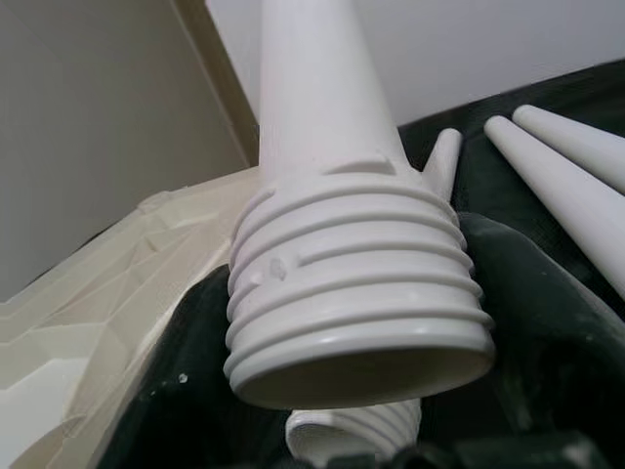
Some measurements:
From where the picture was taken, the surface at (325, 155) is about three inches away.
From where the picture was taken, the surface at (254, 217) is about three inches away.
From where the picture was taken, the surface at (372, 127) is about three inches away.
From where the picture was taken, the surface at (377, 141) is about three inches away.
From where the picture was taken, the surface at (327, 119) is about three inches away.
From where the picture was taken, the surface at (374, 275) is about two inches away.
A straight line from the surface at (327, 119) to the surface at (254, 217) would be one inch long.
